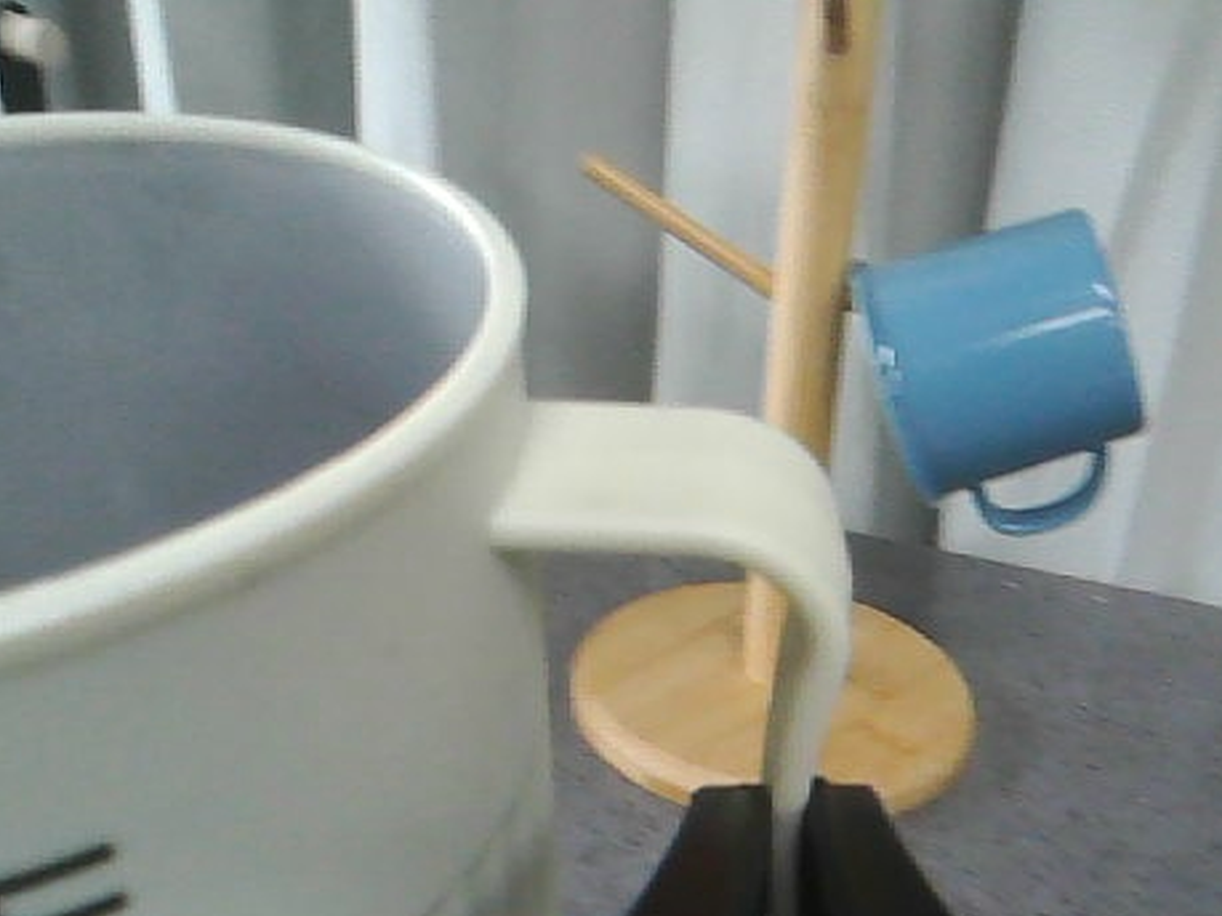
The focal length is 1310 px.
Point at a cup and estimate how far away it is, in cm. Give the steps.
Position in the image: (997, 328)
Edges: (886, 414), (1129, 351)
Size in pixels = √((1129 - 886)² + (414 - 351)²) = 251 px
Real size ≈ 6.8 cm
Distance from the camera = focal length × real size / size in pixels = 1310 × 6.8 / 251 = 35.5 cm
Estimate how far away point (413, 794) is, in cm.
8.5
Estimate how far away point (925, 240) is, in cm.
55.6
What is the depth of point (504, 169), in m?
0.572
